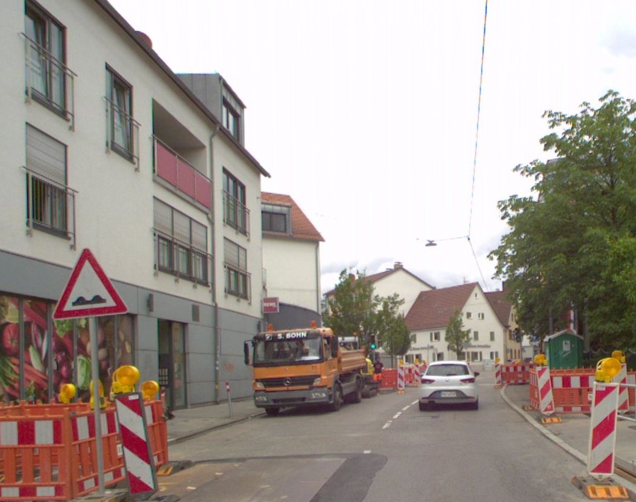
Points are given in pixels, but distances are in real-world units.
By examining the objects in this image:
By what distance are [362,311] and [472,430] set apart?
3157cm

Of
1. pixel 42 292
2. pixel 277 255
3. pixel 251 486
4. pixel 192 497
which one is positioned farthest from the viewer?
pixel 277 255

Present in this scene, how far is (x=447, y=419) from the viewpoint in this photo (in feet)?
44.3

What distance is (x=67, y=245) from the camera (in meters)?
14.8

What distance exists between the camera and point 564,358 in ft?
58.0

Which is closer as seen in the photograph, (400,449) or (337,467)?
(337,467)

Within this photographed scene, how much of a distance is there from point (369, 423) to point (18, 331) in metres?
7.55

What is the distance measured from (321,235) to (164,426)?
35446 mm

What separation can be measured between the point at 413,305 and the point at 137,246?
62740mm

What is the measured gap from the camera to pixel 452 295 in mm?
72275

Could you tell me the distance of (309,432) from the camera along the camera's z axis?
12.4 meters

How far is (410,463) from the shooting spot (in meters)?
8.05

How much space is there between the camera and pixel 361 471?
7.46 meters

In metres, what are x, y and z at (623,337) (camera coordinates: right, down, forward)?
(7.89, 2.11, 13.91)

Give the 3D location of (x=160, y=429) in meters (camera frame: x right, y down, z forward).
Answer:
(-2.23, 2.58, 8.69)

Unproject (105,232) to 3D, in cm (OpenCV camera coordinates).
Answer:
(-523, -34, 1639)

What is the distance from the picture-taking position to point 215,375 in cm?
2186

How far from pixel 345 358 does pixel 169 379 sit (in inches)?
220

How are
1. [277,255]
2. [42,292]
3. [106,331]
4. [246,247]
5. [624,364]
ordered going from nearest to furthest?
[624,364] < [42,292] < [106,331] < [246,247] < [277,255]

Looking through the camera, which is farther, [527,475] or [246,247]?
[246,247]

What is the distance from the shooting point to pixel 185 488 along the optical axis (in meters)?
7.22

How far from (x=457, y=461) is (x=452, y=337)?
5767 centimetres

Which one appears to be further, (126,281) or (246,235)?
(246,235)
